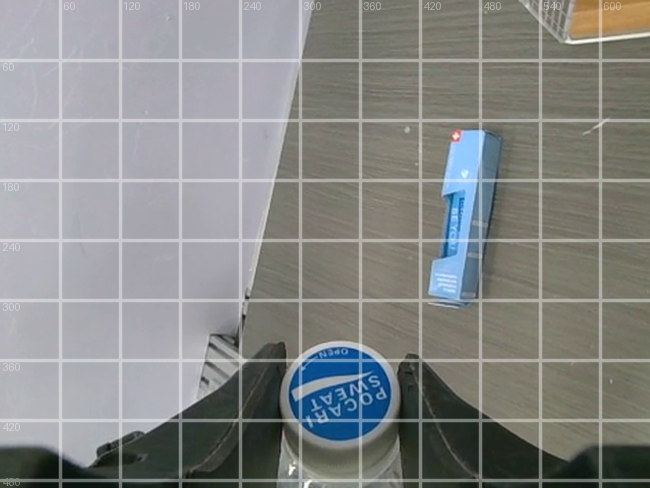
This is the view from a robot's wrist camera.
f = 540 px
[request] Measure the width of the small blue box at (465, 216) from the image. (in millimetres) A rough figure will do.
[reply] 44
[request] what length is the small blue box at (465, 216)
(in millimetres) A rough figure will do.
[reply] 162
